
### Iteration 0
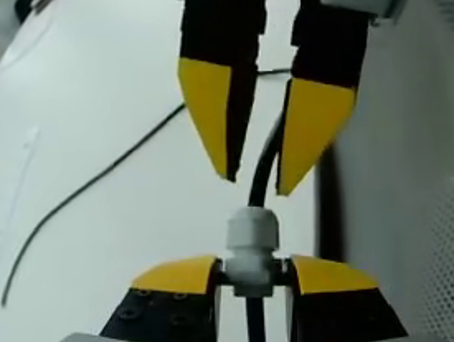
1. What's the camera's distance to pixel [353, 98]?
94 mm.

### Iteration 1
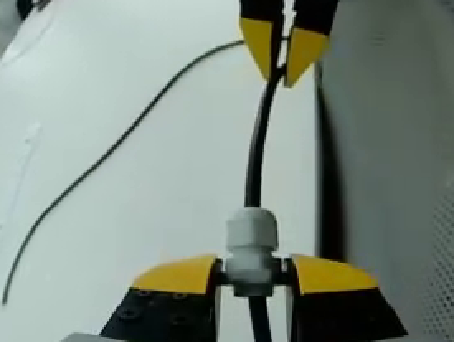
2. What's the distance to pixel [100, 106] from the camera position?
586 mm.
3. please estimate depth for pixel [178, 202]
413 mm.
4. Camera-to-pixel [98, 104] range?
590 mm.

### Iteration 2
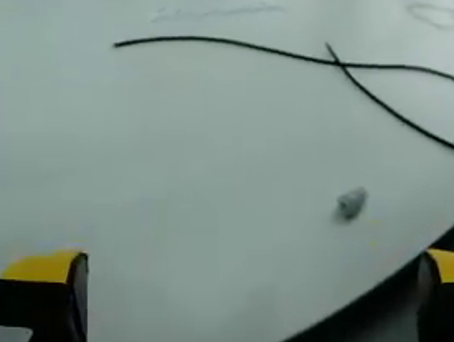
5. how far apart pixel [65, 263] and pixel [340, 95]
465 mm.
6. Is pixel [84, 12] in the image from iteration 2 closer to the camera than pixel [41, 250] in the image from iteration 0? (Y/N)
N.
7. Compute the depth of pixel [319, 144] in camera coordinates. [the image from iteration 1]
360 mm.
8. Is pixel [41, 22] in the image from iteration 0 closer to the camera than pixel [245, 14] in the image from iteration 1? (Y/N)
N.
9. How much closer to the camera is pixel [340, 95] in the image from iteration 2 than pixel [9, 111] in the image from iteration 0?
329 mm.
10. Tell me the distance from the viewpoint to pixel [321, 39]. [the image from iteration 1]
171 mm.
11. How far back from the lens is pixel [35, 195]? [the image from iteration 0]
572 mm.
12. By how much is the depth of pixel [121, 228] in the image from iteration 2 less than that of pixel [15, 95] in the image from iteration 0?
534 mm.
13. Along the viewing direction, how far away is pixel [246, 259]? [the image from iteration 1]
113 mm.
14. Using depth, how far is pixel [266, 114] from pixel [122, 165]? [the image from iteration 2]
193 mm.
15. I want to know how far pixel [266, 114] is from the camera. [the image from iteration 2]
441 mm.
